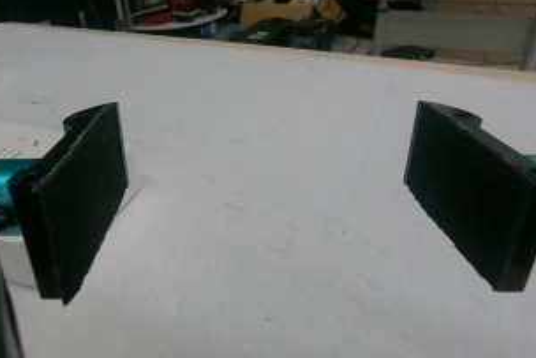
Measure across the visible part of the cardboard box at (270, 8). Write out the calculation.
True size ≈ 46.2 cm
Opposite edges: (241, 13), (306, 2)
Apparent size = √((306 − 241)² + (13 − 2)²) = 66 px
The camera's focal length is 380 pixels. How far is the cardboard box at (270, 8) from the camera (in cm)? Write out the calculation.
Depth = focal length × true size / apparent size = 380 × 46.2 / 66 = 266.0 cm
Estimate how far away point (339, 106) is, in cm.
32.3
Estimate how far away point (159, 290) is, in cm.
17.3
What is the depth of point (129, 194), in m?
0.227
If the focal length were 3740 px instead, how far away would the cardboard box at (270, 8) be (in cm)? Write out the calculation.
Depth = focal length × true size / apparent size = 3740 × 46.2 / 66 = 2618.0 cm
